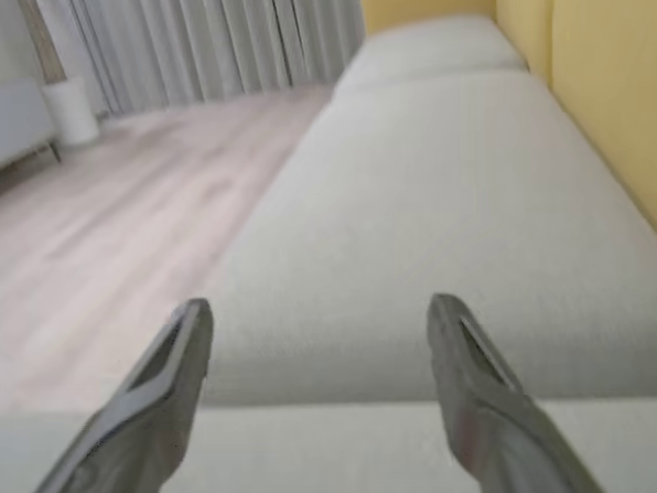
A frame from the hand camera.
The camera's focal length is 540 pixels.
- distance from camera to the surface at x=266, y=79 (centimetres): 360
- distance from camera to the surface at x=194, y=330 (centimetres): 10
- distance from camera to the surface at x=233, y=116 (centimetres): 311
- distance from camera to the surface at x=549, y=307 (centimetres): 52
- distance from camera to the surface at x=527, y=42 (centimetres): 155
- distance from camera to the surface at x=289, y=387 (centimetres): 55
